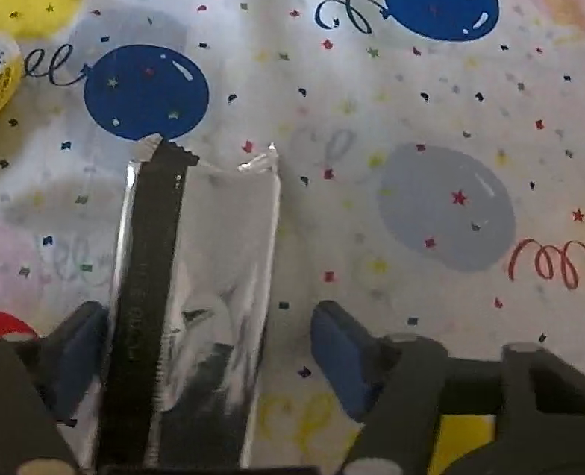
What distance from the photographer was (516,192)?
19.0 centimetres

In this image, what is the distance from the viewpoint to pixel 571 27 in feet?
0.704

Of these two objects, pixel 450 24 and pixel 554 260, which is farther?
pixel 450 24

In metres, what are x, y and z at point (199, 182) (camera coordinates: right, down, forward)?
(-0.025, -0.015, 0.148)

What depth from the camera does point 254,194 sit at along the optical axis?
149 millimetres

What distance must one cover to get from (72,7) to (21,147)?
6.3cm

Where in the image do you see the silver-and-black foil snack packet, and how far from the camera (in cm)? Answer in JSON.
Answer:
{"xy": [197, 272], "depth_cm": 14.0}

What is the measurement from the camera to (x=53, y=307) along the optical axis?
0.165 metres

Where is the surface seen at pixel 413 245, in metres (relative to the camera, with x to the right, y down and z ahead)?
(0.040, 0.003, 0.181)

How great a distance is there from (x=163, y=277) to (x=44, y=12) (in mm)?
131

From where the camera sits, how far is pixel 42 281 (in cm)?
16.7

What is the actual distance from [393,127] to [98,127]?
104mm

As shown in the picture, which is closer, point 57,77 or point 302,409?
point 302,409

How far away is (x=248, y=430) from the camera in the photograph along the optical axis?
0.132 m

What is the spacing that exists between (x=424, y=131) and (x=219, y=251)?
0.305 feet

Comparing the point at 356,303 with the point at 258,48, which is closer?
the point at 356,303

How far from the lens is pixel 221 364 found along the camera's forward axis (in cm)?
13.4

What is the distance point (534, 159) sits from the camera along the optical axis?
19.5cm
